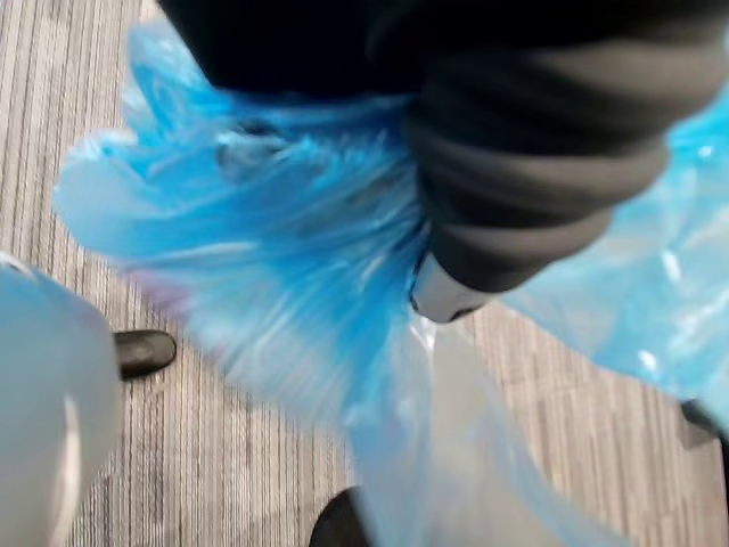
Estimate how far the surface at (x=211, y=416) lies from the surface at (x=145, y=380) in the physical scene.
A) 11.4 centimeters
B) 5.7 centimeters
C) 2.8 centimeters
A
What's farther from the viewpoint: the surface at (x=472, y=254) or the surface at (x=211, y=416)?
A) the surface at (x=211, y=416)
B) the surface at (x=472, y=254)
A
How much depth separates the surface at (x=145, y=380) from the surface at (x=340, y=484)?
A) 13.8 centimeters
B) 65.5 centimeters
C) 30.1 centimeters
D) 6.3 centimeters
A
Please compute the straight-line distance between the surface at (x=119, y=41) and the surface at (x=340, y=484).
A) 84.7 centimeters
B) 174.4 centimeters
A
Which object lies further away from the lens, the surface at (x=169, y=479) or the surface at (x=337, y=478)?
A) the surface at (x=337, y=478)
B) the surface at (x=169, y=479)
A
